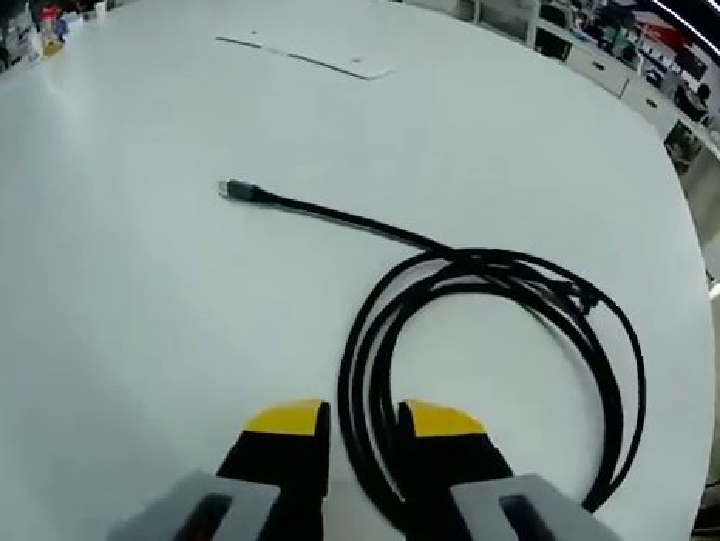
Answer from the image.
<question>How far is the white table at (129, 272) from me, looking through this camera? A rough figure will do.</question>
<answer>150 mm</answer>
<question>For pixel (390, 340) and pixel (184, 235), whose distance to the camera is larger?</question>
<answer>Pixel (184, 235)</answer>
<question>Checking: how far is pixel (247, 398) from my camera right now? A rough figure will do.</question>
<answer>126 mm</answer>
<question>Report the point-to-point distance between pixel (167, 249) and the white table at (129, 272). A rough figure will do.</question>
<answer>27 mm</answer>
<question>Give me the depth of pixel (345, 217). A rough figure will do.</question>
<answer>183 mm</answer>
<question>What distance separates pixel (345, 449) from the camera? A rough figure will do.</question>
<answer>120 mm</answer>
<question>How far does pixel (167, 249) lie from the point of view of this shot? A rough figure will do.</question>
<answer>162 mm</answer>
